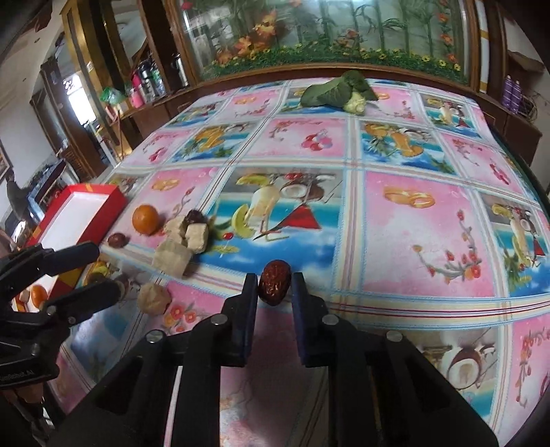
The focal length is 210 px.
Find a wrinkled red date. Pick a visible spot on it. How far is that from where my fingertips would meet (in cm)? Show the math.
Where the fingertips would meet: at (274, 285), depth ≈ 12.9 cm
Wrinkled red date: at (275, 287), depth ≈ 11.7 cm
Forward = object depth - fingertip depth = 11.7 - 12.9 = -1.2 cm
Right of the fingertips ≈ 0.1 cm
Down from the fingertips ≈ -0.2 cm
Distance = sqrt(forward^2 + right^2 + down^2) = sqrt((-1.2)^2 + 0.1^2 + (-0.2)^2) = 1.2 cm
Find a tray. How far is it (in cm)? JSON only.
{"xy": [115, 198], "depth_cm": 22.9}
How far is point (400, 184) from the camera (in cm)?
17.8
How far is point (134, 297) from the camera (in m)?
0.150
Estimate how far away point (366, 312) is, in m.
0.115
